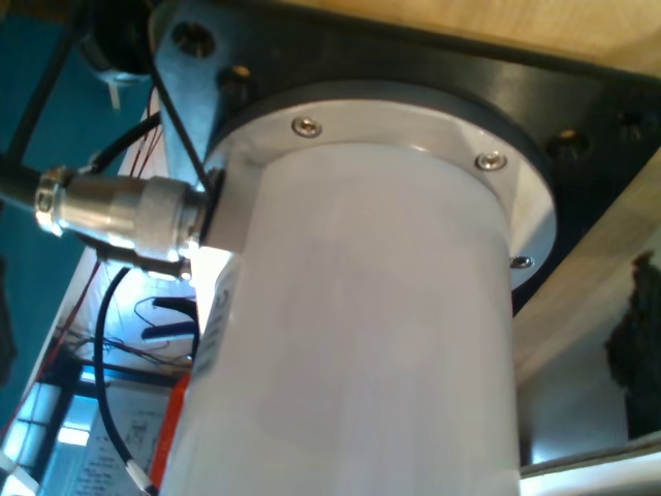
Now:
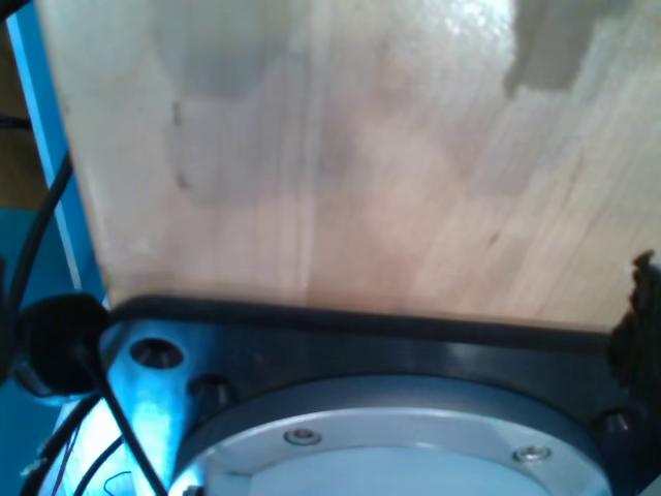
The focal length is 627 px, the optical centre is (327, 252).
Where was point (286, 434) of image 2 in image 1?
[294, 123]
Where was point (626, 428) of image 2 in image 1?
[576, 158]
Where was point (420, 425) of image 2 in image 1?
[402, 122]
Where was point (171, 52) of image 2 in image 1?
out of view
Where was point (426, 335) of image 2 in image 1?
[415, 41]
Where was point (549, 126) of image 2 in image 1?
out of view
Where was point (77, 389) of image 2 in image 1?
[130, 69]
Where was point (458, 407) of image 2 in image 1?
[433, 108]
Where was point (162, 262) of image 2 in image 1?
out of view
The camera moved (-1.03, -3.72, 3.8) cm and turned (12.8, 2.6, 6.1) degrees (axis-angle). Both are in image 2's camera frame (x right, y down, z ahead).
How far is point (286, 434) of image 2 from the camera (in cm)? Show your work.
Same point in image 1: (294, 123)
Lens distortion: small
With the camera's turn undone = (294, 123) rotated by (-12.8, -2.6, -6.1) degrees = (260, 270)
Shift in y = 270 - 434 = -164 px
Pixels from centre = 270 - 252 = 18 px
Depth = (focal length * move down - pixels from centre * move ahead) / shift = (627 * (-3.72) - 18 * 3.8) / (-164) = (-2332.44 - 68.4) / (-164) = -2400.84 / (-164) = 14.6 cm
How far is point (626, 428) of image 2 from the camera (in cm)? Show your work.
Same point in image 1: (576, 158)
Lens distortion: small
With the camera's turn undone = (576, 158) rotated by (-12.8, -2.6, -6.1) degrees = (537, 275)
Shift in y = 275 - 428 = -153 px
Pixels from centre = 275 - 252 = 23 px
Depth = (focal length * move down - pixels from centre * move ahead) / shift = (627 * (-3.72) - 23 * 3.8) / (-153) = (-2332.44 - 87.4) / (-153) = -2419.84 / (-153) = 15.8 cm
